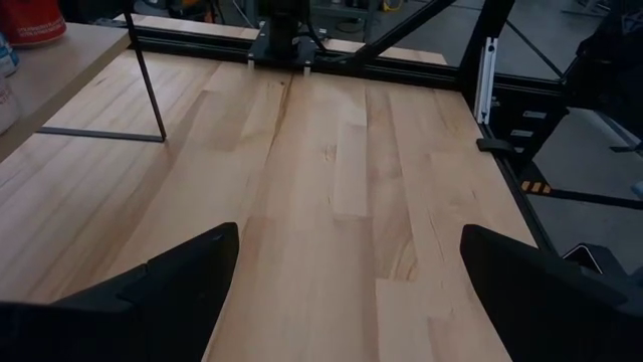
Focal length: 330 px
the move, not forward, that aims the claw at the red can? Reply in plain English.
In the plane perpendicular to the gripper's axis, the tool must move to align with the red can by 10.1 in to the left and 3.6 in up.
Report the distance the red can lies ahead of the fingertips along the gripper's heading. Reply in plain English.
Only counting the approach direction, the red can is forward of the fingertip plane by 8.1 in.
